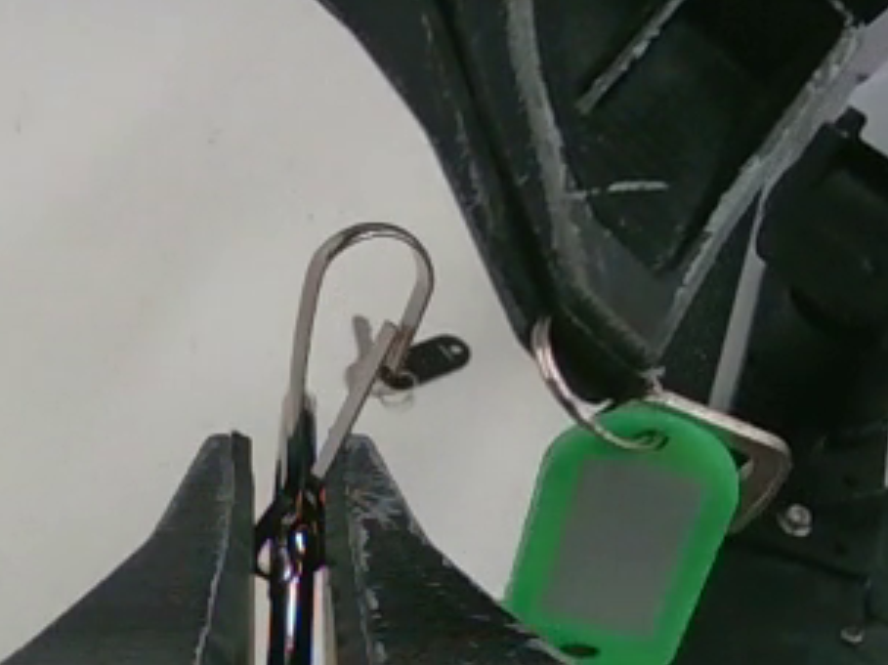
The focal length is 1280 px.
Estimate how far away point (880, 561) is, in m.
0.535
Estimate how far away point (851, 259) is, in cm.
50.9
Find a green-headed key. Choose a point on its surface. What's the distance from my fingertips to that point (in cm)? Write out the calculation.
Where the fingertips would meet: at (303, 467), depth: about 14.9 cm
Green-headed key: at (631, 540), depth: about 14.1 cm
Forward = object depth - fingertip depth = 14.1 - 14.9 = -0.8 cm
Right of the fingertips: about 3.6 cm
Down from the fingertips: about 0.7 cm
Straight-line distance = sqrt(forward^2 + right^2 + down^2) = sqrt((-0.8)^2 + 3.6^2 + 0.7^2) = 3.8 cm
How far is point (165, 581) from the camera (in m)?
0.098
